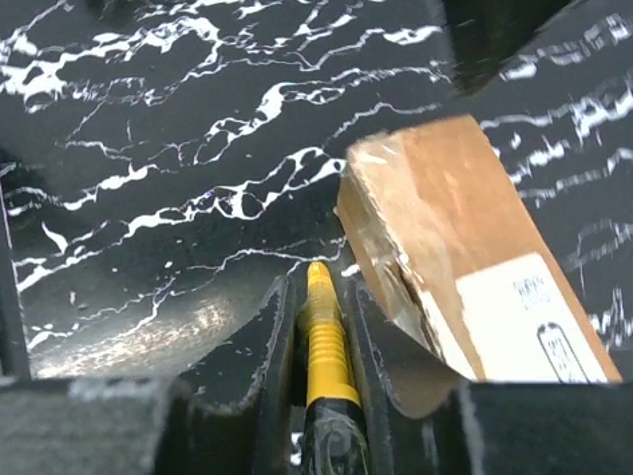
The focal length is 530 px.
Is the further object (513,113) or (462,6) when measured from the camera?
(513,113)

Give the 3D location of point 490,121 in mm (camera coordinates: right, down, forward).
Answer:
(122, -82, 363)

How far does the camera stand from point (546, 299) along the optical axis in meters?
0.24

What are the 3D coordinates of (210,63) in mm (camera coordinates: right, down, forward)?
(-74, -121, 363)

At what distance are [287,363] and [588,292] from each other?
0.28 meters

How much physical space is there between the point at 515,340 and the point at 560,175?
0.17 m

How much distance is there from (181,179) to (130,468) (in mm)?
309

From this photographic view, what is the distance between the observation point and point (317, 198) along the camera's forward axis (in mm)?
330

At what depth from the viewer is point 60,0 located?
37.5 cm

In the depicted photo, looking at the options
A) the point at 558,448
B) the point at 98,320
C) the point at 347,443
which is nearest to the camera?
the point at 558,448

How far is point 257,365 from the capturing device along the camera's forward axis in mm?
86

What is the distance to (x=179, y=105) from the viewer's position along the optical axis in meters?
0.35

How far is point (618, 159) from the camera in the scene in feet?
1.18

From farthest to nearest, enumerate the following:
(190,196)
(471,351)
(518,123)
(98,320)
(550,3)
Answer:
1. (518,123)
2. (190,196)
3. (98,320)
4. (471,351)
5. (550,3)

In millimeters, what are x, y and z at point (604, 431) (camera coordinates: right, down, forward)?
(18, 12, 32)

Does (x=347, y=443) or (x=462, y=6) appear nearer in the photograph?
(x=347, y=443)

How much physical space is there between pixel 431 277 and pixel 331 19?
0.788ft

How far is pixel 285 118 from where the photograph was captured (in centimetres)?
35.1

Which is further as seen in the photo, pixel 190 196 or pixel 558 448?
pixel 190 196

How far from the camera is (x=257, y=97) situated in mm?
356

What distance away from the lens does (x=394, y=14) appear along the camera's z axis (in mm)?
395

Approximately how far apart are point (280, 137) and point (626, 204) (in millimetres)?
237

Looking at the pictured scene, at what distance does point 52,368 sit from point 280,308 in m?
0.21
